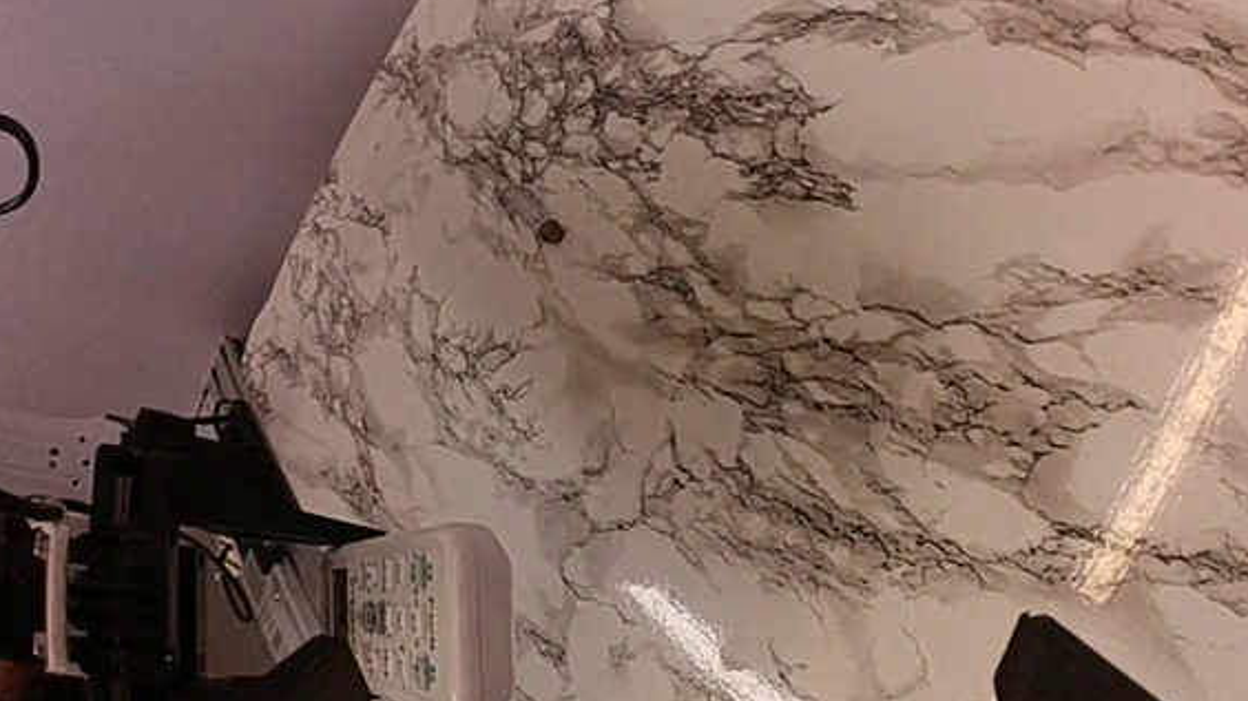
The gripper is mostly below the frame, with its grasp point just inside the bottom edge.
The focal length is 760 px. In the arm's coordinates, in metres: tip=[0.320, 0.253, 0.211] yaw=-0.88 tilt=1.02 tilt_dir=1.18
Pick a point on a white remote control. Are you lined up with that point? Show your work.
White remote control: at (417, 600)
Where the gripper would land if lowered straight down: (1012, 601)
Gap right in the picture ≈ -0.097 m
Gap up in the picture ≈ 0.007 m
Picture right, in the arm's axes = (cos(yaw), sin(yaw)) = (cos(-0.88), sin(-0.88)) = (0.637, -0.771)
Picture up, in the arm's axes = (-sin(yaw), cos(yaw)) = (0.771, 0.637)
Move = gap right * picture right + gap up * picture up = -0.097 * (0.637, -0.771) + 0.007 * (0.771, 0.637) = (-0.056, 0.079) m
Goal = tip + move = (0.320, 0.253) + (-0.056, 0.079) = (0.264, 0.332) m
Length of the move = sqrt((-0.056)^2 + 0.079^2) = 0.097 m
Lined up (within 0.02 m)? 0.097 >= 0.02, so no
